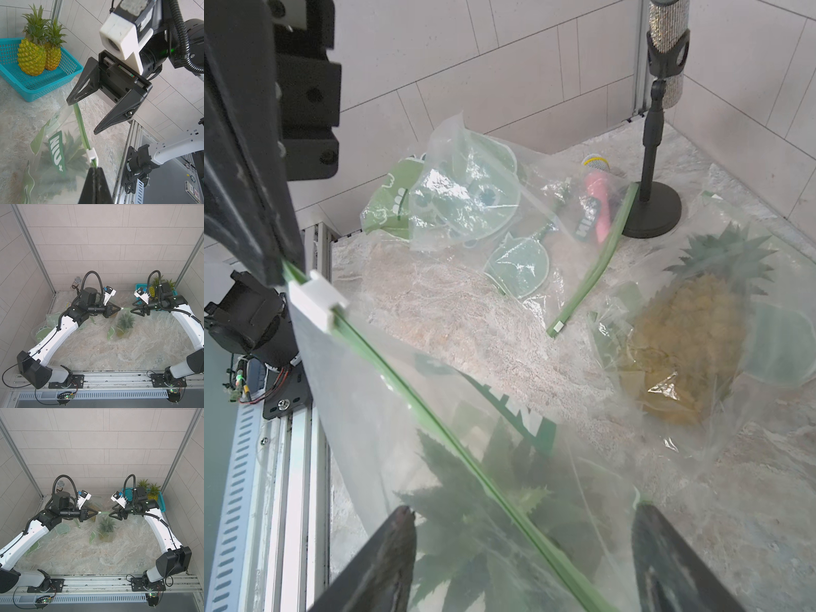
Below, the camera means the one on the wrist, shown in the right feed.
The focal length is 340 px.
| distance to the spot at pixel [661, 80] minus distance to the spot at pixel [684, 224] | -7.8cm. |
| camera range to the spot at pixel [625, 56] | 71.9cm. |
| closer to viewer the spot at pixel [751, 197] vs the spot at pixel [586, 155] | The spot at pixel [751, 197]. |
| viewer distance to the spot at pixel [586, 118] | 78.7cm. |
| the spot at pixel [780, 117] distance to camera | 46.5cm. |
